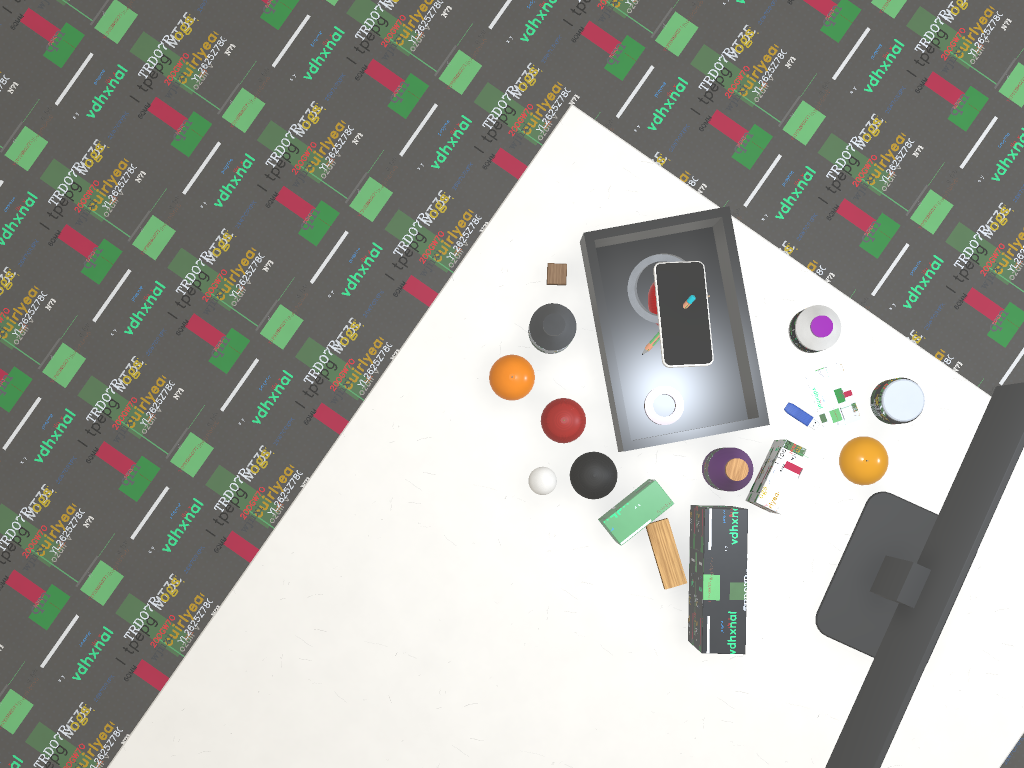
Q1. What's the distance from my viewpoint to the jar at [897, 401]?
(A) 3.99 metres
(B) 2.60 metres
A1. A

Q2. how far away is the bottle at [552, 328] from the camera in this shot
(A) 7.60 metres
(B) 3.90 metres
A2. B

Q3. Depth estimate for the point at [836, 589], please.
(A) 4.09 metres
(B) 8.81 metres
(C) 40.84 metres
(D) 18.96 metres
A3. A

Q4. How far from the camera would you say the block at [556, 274] is?
(A) 2.67 metres
(B) 4.08 metres
A4. B

